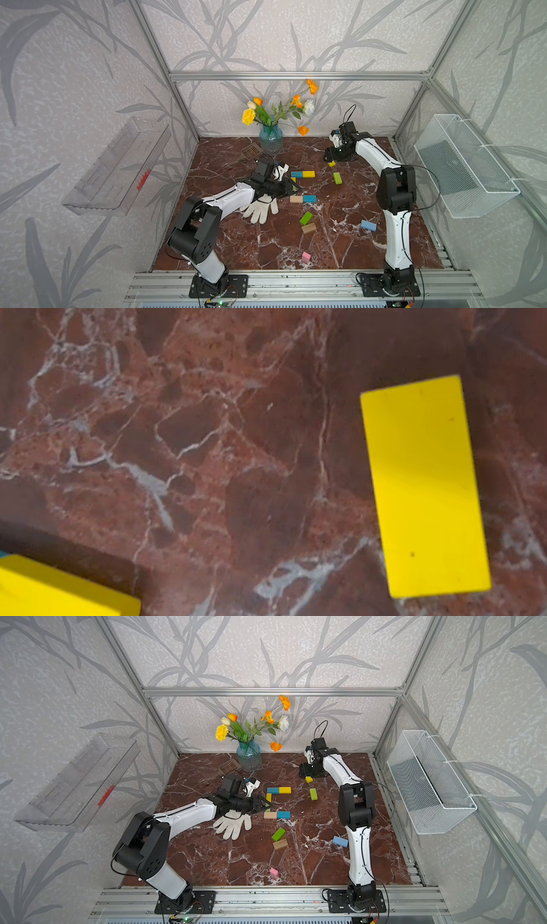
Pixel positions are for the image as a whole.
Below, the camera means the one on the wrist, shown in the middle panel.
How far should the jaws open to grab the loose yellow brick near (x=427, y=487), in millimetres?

It's about 30 mm across.

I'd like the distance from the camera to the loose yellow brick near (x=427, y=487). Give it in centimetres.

14.8 cm, roughly.

